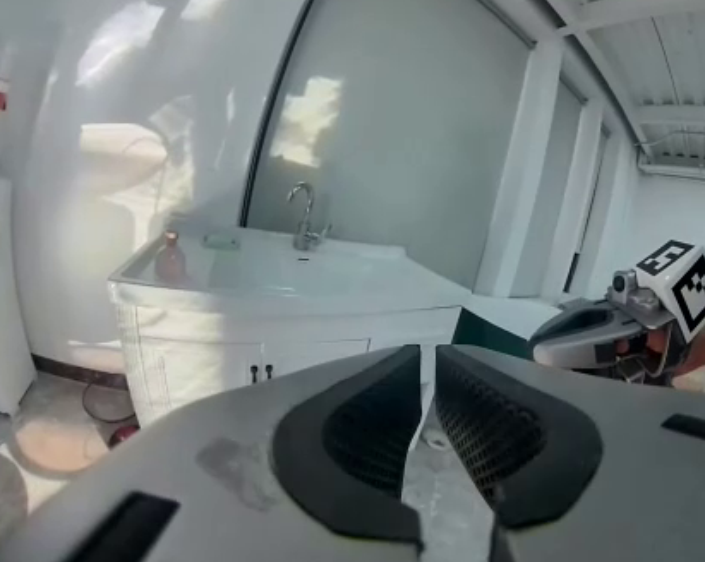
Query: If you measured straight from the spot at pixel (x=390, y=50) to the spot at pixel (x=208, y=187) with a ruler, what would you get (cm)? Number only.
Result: 105.1
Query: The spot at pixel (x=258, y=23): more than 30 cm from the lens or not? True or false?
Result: true
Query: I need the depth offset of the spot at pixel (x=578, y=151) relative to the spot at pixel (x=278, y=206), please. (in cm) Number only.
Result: 59.0
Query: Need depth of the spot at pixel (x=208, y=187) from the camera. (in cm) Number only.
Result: 86.8
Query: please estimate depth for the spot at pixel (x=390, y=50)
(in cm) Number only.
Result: 95.6
